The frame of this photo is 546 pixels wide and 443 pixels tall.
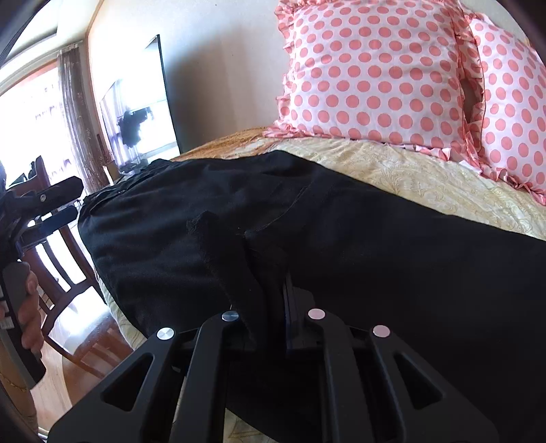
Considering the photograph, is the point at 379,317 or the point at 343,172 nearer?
the point at 379,317

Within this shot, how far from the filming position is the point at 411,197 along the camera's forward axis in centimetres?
20.1

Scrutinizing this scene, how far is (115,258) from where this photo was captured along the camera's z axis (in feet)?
0.52

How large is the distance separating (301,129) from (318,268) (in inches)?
16.66

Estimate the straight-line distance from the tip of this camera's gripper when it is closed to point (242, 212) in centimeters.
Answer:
8.6

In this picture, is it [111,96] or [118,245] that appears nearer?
[118,245]

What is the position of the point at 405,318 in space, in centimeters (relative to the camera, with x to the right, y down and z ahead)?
(8.1, 5.9, 9.9)

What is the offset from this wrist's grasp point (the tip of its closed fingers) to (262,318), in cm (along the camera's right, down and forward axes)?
(-0.5, 0.3, -4.9)

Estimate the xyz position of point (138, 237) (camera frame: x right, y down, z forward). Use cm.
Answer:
(-13.6, 1.6, 18.2)

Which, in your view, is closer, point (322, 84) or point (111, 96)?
point (322, 84)

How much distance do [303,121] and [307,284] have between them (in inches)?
16.93

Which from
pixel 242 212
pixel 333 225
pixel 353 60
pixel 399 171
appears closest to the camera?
pixel 333 225

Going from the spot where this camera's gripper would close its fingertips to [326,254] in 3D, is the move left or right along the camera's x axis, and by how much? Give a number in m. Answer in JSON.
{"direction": "right", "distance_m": 0.037}

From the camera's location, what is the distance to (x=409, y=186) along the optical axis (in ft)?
0.72

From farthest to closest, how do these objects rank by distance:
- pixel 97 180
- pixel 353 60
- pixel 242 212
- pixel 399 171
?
pixel 97 180
pixel 353 60
pixel 399 171
pixel 242 212

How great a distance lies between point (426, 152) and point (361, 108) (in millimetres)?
157

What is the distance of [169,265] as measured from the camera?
0.15m

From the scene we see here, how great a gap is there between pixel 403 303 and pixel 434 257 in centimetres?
4.9

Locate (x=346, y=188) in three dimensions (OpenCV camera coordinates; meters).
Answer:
(0.071, -0.032, 0.192)

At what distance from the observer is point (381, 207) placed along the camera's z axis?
0.17 m

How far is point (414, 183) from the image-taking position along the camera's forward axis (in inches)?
8.84

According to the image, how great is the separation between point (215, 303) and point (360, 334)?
0.09 m

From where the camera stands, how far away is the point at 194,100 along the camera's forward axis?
2.639 ft

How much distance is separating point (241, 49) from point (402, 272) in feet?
2.60

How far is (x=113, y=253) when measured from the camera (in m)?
0.16

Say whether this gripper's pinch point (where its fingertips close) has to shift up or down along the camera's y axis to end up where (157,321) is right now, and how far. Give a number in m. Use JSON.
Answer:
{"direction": "down", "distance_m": 0.028}

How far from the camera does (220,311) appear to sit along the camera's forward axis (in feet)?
0.38
